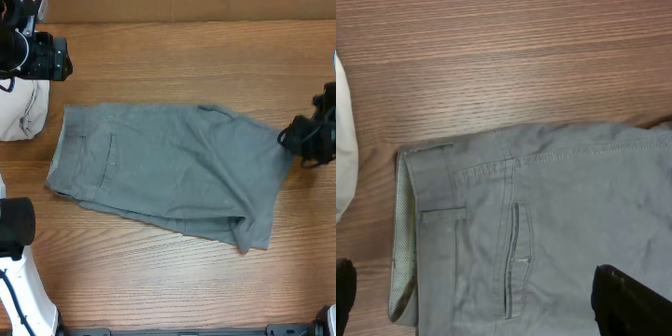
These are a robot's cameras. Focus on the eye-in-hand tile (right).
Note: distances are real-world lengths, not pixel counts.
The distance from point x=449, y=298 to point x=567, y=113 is 26 centimetres.
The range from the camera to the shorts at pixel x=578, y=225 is 38 centimetres.
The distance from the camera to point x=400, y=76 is 32 centimetres.
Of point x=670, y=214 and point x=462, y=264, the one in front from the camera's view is point x=462, y=264.
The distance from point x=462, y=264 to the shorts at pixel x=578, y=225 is 15 centimetres.
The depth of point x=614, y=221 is 39 centimetres.
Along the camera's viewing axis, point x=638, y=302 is 7 centimetres out.
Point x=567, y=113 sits 38 centimetres from the camera.
